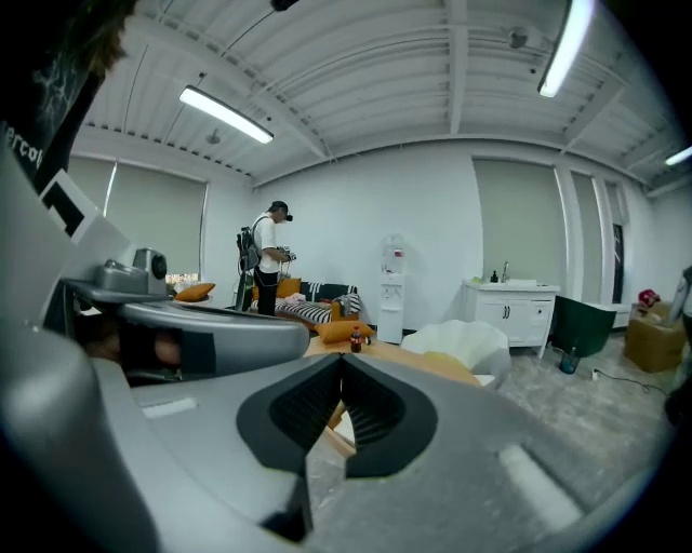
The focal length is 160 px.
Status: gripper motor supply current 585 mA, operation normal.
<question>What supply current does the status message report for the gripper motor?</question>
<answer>585 mA</answer>
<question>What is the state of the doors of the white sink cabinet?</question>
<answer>Shut</answer>
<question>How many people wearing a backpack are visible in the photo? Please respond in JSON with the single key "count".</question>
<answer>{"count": 1}</answer>
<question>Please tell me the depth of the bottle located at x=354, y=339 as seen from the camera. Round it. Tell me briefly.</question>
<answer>The distance between the lens and the bottle located at x=354, y=339 is 0.9 m.</answer>
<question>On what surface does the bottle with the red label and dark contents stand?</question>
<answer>The bottle stands on a light wooden tabletop.</answer>
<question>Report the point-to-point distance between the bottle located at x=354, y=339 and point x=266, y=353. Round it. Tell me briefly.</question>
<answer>Taking depth into account, the bottle located at x=354, y=339 and point x=266, y=353 are 0.9 m apart.</answer>
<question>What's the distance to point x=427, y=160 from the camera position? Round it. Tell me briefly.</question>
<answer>Point x=427, y=160 appears at a camera distance of 1.8 m.</answer>
